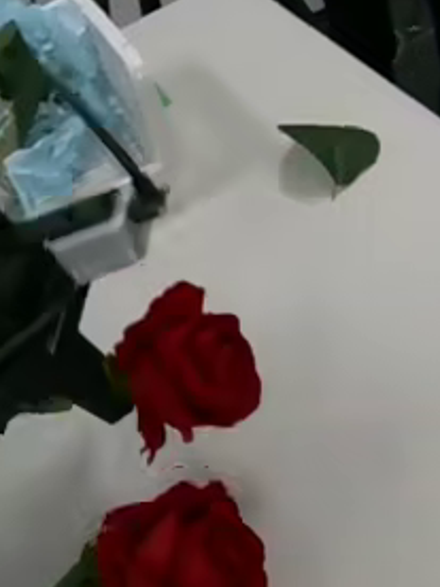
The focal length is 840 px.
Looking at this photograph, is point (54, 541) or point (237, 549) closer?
point (237, 549)

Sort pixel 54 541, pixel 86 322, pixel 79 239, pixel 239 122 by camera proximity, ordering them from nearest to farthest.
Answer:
pixel 79 239 → pixel 54 541 → pixel 86 322 → pixel 239 122

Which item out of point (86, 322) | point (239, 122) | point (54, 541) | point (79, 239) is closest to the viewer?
point (79, 239)

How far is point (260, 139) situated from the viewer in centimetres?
79.9

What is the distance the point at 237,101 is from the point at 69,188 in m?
0.197

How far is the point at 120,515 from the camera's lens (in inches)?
17.40

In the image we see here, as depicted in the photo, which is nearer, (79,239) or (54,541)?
(79,239)

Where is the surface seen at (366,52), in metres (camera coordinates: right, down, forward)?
(0.334, -0.543, 1.981)

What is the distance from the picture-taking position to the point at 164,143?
0.744 m

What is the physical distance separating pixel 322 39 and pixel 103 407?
570 mm

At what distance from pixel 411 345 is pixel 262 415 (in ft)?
0.354

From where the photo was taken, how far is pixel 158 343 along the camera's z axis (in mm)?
439

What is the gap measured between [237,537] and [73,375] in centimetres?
12.3

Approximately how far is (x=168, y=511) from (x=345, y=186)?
1.166 feet

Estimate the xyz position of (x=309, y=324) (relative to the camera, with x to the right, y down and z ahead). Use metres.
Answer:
(0.063, 0.023, 0.593)

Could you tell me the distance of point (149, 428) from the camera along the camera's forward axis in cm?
45.2

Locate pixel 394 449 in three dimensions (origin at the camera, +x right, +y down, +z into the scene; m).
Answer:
(0.104, 0.093, 0.488)

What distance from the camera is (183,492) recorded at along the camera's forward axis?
17.58 inches

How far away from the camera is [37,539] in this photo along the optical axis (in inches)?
20.88

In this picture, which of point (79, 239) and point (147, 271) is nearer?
point (79, 239)

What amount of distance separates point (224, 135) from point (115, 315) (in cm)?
24.1

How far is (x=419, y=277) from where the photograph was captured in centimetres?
59.1

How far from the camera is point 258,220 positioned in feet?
2.317
